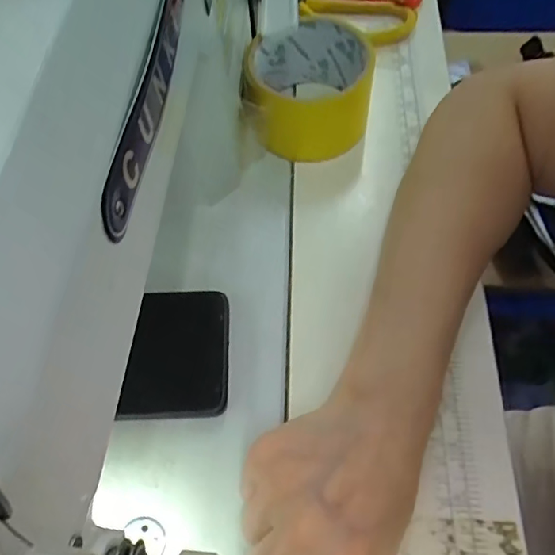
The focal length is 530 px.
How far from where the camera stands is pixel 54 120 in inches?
5.15

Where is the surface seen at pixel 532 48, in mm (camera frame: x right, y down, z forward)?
(359, -322, 745)

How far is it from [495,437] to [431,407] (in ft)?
0.174

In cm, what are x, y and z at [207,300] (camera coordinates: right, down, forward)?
(-4.3, 1.4, 32.2)

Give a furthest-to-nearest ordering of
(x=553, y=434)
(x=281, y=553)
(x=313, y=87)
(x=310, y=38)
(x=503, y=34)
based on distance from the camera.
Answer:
(x=503, y=34) > (x=553, y=434) > (x=313, y=87) > (x=310, y=38) > (x=281, y=553)

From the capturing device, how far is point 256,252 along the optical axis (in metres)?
0.335

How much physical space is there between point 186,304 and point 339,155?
0.507 feet

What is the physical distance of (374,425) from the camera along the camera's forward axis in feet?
0.821

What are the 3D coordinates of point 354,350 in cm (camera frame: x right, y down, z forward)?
(4.1, 3.9, 28.1)

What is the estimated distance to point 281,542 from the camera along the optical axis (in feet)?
0.728

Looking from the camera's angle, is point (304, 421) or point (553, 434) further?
point (553, 434)

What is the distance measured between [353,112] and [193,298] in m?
0.159

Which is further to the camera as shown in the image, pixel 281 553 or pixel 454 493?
pixel 454 493

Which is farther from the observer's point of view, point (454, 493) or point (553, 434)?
point (553, 434)

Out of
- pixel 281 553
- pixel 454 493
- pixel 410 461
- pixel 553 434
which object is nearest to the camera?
pixel 281 553

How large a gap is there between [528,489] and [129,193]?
1.392ft

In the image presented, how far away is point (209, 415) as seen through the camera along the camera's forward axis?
11.57 inches

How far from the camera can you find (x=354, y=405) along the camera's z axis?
257mm

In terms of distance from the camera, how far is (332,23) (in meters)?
0.362

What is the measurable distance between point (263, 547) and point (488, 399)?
15.0cm

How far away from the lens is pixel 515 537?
0.857 feet

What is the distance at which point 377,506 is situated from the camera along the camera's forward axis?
0.747 feet

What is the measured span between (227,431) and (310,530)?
3.55 inches
